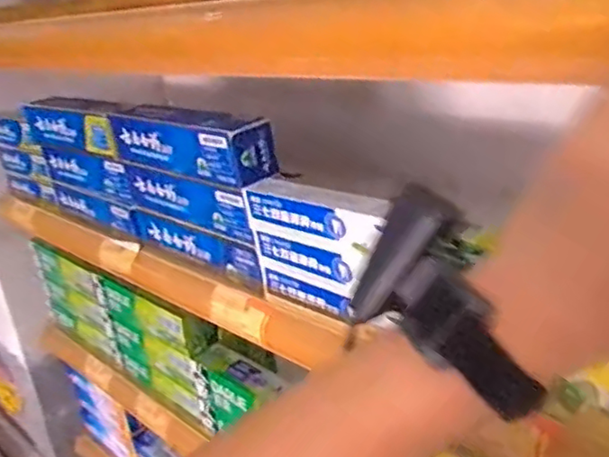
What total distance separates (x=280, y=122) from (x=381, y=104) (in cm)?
14.9

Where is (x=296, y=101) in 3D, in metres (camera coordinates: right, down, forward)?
(-0.010, -0.176, 0.830)

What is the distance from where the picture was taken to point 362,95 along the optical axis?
2.805 ft

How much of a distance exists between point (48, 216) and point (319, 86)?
443 mm

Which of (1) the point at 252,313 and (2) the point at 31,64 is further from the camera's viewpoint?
(2) the point at 31,64

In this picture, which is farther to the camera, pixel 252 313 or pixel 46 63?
pixel 46 63

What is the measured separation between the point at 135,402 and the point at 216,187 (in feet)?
1.53

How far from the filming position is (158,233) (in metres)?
0.69

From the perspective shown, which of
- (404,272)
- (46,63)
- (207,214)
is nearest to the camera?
(404,272)

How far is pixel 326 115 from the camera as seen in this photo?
861mm

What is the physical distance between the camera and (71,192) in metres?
0.83

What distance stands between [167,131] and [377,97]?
0.37 m

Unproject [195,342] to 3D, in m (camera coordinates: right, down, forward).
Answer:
(-0.129, 0.136, 0.748)

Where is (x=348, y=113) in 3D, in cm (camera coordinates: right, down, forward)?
(6.4, -16.7, 86.8)

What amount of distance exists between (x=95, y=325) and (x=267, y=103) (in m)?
0.46

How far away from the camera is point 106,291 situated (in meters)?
0.88

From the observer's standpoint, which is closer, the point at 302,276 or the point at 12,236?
the point at 302,276

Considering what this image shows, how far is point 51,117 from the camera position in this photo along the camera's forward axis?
2.499 feet

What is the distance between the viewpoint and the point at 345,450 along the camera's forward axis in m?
0.27

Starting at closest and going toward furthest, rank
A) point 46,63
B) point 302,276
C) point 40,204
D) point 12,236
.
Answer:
point 302,276 → point 46,63 → point 40,204 → point 12,236

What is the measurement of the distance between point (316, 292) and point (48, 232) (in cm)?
56.9

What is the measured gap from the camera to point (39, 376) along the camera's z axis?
3.841 feet

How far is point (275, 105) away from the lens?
0.82 meters
